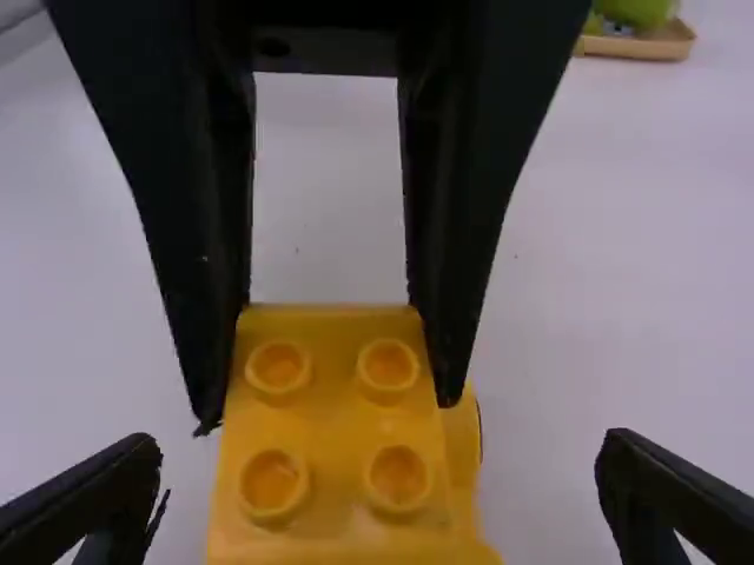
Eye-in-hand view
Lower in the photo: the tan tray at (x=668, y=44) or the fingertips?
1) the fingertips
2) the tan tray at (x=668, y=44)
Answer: 1
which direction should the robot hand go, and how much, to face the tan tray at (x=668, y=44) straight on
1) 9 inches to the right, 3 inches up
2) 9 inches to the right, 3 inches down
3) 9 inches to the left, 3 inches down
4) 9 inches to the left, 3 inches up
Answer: 1
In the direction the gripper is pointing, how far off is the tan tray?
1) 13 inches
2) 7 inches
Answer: 1
